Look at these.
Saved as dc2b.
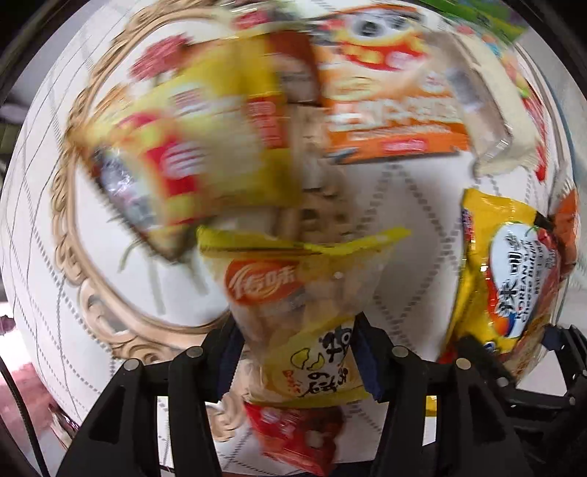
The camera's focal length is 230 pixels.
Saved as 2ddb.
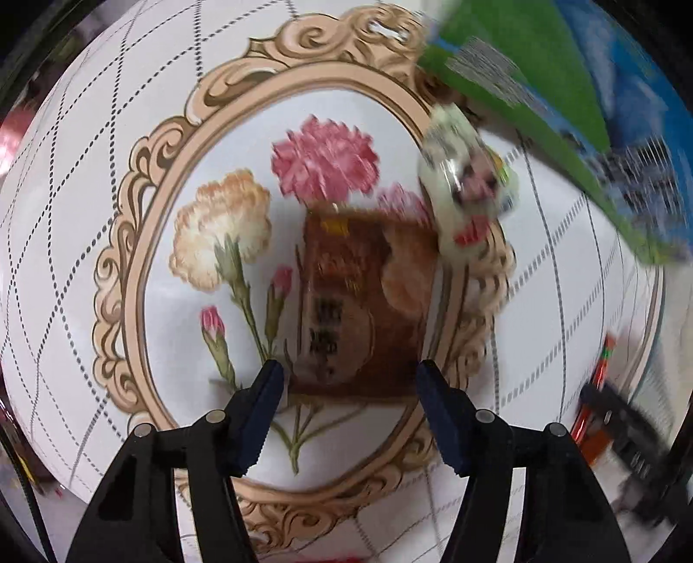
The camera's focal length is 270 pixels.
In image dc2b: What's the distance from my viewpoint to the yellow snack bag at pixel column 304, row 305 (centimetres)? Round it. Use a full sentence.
The yellow snack bag at pixel column 304, row 305 sits 8 centimetres from the camera.
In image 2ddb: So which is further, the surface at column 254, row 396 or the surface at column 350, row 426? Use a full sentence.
Comparing the surface at column 254, row 396 with the surface at column 350, row 426, the object at greater depth is the surface at column 350, row 426.
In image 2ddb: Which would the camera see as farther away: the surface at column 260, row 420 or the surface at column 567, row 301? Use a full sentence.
In terms of distance to the camera, between the surface at column 260, row 420 and the surface at column 567, row 301 the larger belongs to the surface at column 567, row 301.
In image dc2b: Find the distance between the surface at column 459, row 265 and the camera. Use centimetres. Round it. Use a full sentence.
Seen from the camera, the surface at column 459, row 265 lies at a depth of 12 centimetres.
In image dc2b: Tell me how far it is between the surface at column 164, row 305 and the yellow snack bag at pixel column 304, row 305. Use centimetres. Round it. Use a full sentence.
Measured point to point, the surface at column 164, row 305 and the yellow snack bag at pixel column 304, row 305 are 10 centimetres apart.
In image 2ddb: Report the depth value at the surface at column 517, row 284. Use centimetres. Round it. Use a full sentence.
From the lens, the surface at column 517, row 284 is about 11 centimetres away.
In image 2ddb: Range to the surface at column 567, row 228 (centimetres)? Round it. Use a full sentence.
The estimated depth of the surface at column 567, row 228 from the camera is 11 centimetres.
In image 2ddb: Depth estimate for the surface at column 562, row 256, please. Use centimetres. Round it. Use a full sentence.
Judging by eye, the surface at column 562, row 256 is 11 centimetres from the camera.
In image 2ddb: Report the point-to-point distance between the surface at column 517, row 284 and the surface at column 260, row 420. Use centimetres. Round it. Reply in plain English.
Straight-line distance, the surface at column 517, row 284 to the surface at column 260, row 420: 12 centimetres.
